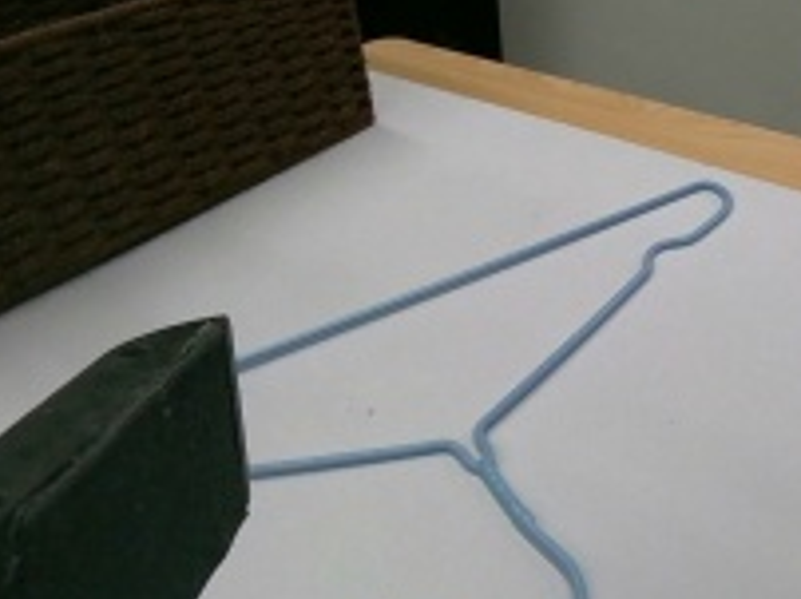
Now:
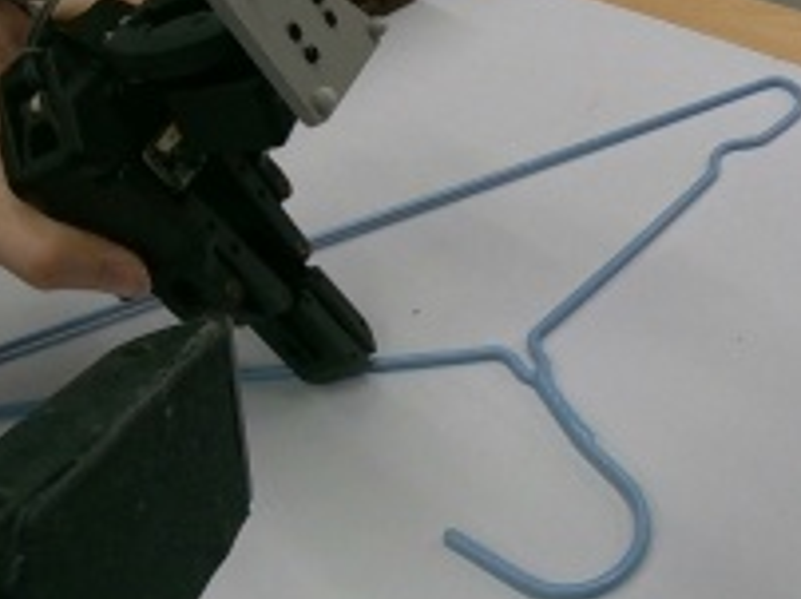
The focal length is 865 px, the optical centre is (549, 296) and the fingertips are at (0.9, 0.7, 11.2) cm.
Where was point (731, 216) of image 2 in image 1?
[664, 309]
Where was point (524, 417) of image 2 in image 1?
[470, 504]
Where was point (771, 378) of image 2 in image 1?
[701, 458]
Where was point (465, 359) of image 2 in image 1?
[415, 452]
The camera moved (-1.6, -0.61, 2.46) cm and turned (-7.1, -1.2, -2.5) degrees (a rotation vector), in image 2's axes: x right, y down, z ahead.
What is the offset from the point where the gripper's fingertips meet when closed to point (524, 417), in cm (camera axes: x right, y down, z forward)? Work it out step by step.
Match in image 1: (470, 504)
Lens distortion: small
Without the rotation = (470, 504) rotated by (7.1, 1.2, 2.5) degrees = (483, 390)
Parallax in x = 483 − 524 = -41 px
Pixels from centre = 483 − 549 = -66 px
Depth = (focal length × move right − pixels from centre × move ahead) ÷ parallax = (865 × (-1.6) − (-66) × 2.46) ÷ (-41) = (-1384 − (-162.36)) ÷ (-41) = -1221.64 ÷ (-41) = 29.8 cm
Right of the camera = (x − centre x) × depth ÷ focal length = (524 − 549) × 29.8 ÷ 865 = -0.9 cm
Down from the camera = (y − centre y) × depth ÷ focal length = (417 − 296) × 29.8 ÷ 865 = 4.2 cm
From the fingertips = (right, down, depth) − fingertips = (-0.9, 4.2, 29.8) − (0.9, 0.7, 11.2) = (-1.8, 3.5, 18.6) cm
Is that point where the fingertips would close? no
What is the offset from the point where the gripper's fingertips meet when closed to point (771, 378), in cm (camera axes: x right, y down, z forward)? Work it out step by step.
Match in image 1: (701, 458)
Lens distortion: small
Without the rotation = (701, 458) rotated by (7.1, 1.2, 2.5) degrees = (712, 356)
Parallax in x = 712 − 771 = -59 px
Pixels from centre = 712 − 549 = 163 px
Depth = (focal length × move right − pixels from centre × move ahead) ÷ parallax = (865 × (-1.6) − 163 × 2.46) ÷ (-59) = (-1384 − 400.98) ÷ (-59) = -1784.98 ÷ (-59) = 30.3 cm
Right of the camera = (x − centre x) × depth ÷ focal length = (771 − 549) × 30.3 ÷ 865 = 7.8 cm
Down from the camera = (y − centre y) × depth ÷ focal length = (378 − 296) × 30.3 ÷ 865 = 2.9 cm
From the fingertips = (right, down, depth) − fingertips = (7.8, 2.9, 30.3) − (0.9, 0.7, 11.2) = (6.9, 2.2, 19.1) cm
Is that point where the fingertips would close? no
